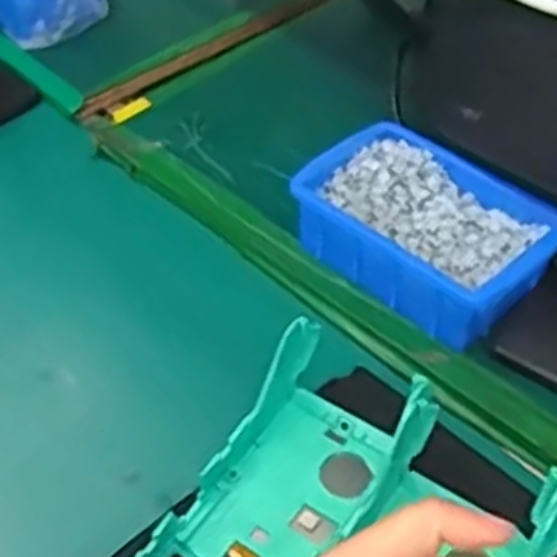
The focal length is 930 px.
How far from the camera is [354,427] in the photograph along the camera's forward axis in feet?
1.68

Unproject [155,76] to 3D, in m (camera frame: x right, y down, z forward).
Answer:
(-0.103, -0.171, 0.771)

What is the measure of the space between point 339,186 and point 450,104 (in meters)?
0.09

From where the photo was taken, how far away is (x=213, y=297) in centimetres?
77.2

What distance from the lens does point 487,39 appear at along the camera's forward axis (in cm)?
52.5

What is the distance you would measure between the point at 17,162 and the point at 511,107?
0.38 metres

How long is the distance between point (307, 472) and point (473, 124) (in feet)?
0.75

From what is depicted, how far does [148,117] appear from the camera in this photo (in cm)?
71.7

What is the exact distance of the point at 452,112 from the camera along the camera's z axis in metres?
0.58

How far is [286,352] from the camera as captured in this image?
1.646 feet

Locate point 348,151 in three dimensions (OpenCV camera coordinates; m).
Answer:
(0.045, -0.083, 0.602)

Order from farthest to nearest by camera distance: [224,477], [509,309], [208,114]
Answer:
[208,114] → [509,309] → [224,477]

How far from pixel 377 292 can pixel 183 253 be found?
0.24m

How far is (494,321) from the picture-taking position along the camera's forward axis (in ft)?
1.84

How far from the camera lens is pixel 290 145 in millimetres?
725

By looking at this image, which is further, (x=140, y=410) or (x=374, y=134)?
(x=140, y=410)

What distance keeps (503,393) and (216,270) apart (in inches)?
12.03

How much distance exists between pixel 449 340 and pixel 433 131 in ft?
0.52

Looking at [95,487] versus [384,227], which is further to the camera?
[95,487]

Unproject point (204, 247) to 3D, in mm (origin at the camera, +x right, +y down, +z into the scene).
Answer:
(-61, -26, 761)

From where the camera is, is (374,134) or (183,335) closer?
(374,134)

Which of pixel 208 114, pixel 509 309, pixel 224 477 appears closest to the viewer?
pixel 224 477

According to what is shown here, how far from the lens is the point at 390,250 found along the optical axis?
548 mm
